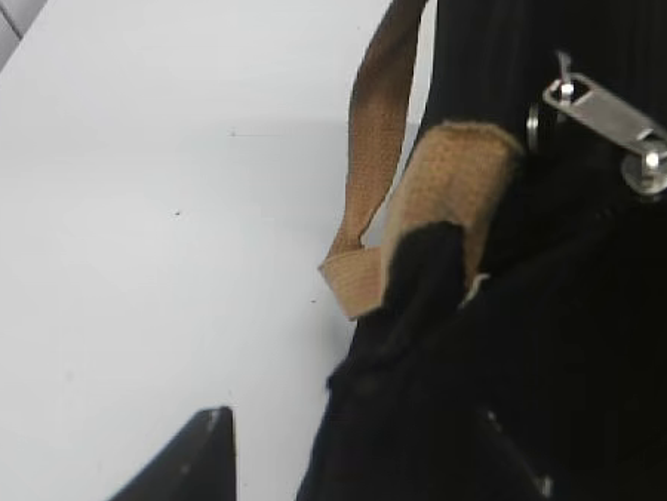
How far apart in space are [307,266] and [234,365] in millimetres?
60

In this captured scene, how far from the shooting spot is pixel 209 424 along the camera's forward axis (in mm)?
109

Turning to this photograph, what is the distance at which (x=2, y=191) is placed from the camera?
432mm

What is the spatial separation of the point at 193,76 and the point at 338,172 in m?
0.130

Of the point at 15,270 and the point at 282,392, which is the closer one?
the point at 282,392

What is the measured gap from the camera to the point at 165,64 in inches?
18.20

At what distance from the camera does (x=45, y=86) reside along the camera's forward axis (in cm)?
47.5

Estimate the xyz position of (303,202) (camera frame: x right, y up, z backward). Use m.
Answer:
(-0.016, 0.025, -0.378)

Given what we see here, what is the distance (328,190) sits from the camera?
379mm

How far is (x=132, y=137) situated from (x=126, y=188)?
39mm

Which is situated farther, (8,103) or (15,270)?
(8,103)

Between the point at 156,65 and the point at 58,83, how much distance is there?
0.067 meters

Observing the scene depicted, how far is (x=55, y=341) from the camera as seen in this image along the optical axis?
365 millimetres

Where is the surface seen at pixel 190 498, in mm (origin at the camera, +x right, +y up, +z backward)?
(-17, -30, -88)

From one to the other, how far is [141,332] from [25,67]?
237 mm

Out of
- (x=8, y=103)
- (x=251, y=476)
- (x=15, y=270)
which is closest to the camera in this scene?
(x=251, y=476)

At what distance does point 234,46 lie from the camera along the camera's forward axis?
1.500 feet

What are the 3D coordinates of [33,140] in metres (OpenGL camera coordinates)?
(-0.183, 0.067, -0.450)

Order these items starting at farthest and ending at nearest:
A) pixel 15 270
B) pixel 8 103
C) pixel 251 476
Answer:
pixel 8 103, pixel 15 270, pixel 251 476

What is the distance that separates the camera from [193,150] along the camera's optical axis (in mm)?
416

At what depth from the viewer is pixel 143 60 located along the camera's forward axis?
0.470 m

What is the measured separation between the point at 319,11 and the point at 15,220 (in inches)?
8.67
